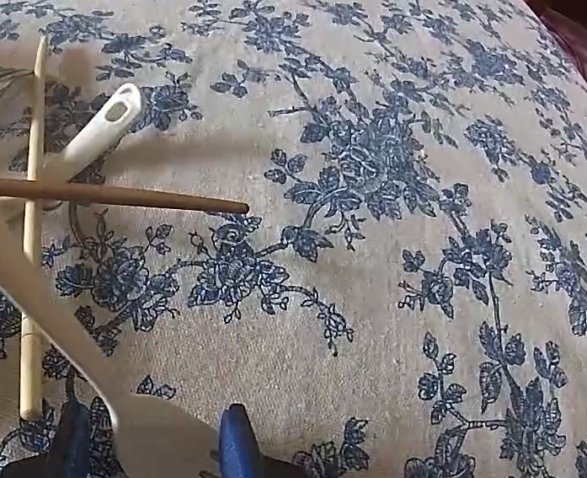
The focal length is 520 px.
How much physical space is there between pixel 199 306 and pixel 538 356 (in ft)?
0.415

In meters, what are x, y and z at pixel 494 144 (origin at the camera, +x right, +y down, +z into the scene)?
(0.111, -0.052, 0.265)

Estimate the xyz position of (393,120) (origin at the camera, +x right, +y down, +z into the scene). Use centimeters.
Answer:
(5.1, -5.8, 25.1)

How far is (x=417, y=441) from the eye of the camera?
0.141m

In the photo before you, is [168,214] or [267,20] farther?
[267,20]

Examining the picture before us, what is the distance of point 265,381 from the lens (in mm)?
140

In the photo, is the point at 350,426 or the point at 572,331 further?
the point at 572,331

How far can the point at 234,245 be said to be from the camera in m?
0.170

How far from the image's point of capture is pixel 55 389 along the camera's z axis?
0.395 ft

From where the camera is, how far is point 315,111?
0.236m

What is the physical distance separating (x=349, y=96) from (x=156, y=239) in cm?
13.8

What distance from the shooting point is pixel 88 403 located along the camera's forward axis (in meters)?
0.121

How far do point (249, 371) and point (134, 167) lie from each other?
0.088 meters

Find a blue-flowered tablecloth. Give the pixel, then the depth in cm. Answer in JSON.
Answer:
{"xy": [325, 61], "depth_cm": 27.3}

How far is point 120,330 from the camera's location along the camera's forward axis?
0.452 ft

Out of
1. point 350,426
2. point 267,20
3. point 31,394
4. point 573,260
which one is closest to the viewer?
point 31,394

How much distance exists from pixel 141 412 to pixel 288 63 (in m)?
0.197

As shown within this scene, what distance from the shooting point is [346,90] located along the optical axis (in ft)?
0.845
